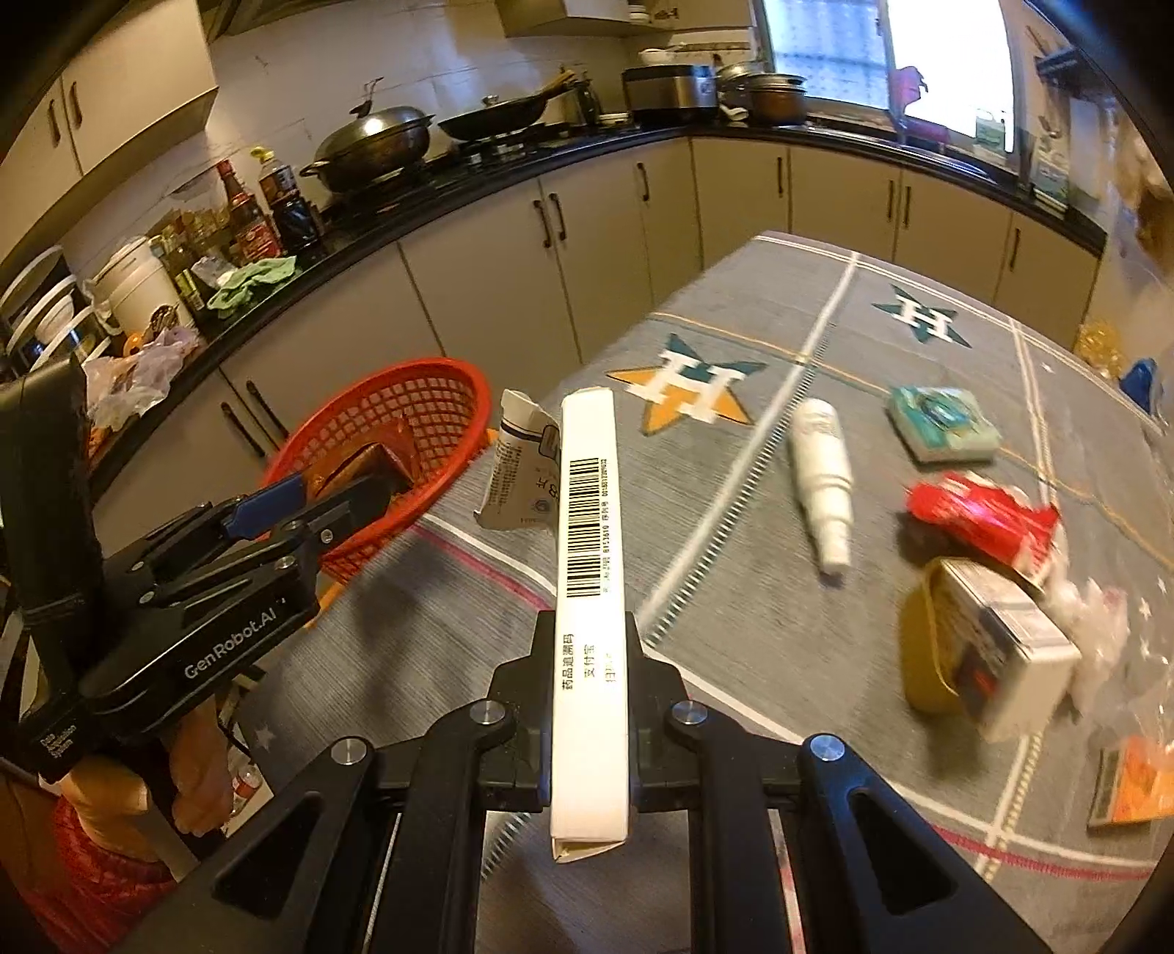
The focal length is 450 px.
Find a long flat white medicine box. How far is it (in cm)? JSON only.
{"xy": [588, 573], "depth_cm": 9.1}
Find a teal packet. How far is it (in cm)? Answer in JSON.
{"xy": [943, 423], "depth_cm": 20.0}
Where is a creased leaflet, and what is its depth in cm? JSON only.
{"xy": [522, 470], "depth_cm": 13.4}
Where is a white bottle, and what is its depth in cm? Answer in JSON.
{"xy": [822, 478], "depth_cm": 19.1}
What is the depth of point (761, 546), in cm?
20.2
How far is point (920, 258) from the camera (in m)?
0.913
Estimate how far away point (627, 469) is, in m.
0.245
